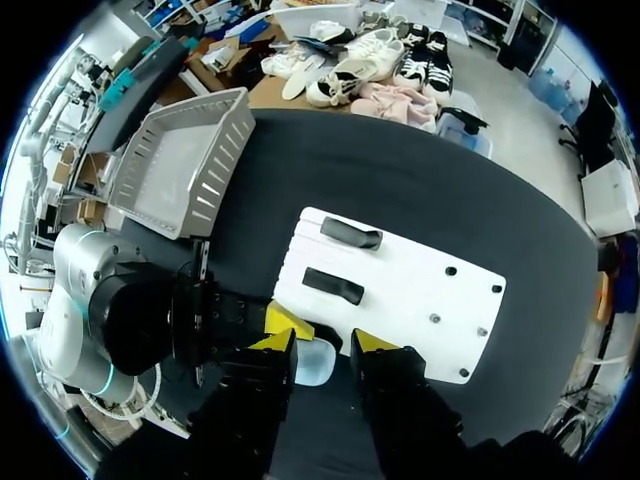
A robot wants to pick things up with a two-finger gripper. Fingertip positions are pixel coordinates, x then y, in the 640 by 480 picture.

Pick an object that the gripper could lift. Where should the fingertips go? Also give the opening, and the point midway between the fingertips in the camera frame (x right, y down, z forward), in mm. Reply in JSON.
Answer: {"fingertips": [[345, 253], [357, 219]], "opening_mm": 43, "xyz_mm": [31, -17, 243]}

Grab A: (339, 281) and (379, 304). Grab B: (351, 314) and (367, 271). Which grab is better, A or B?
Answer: B

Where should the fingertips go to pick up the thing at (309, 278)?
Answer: [[328, 301], [340, 267]]

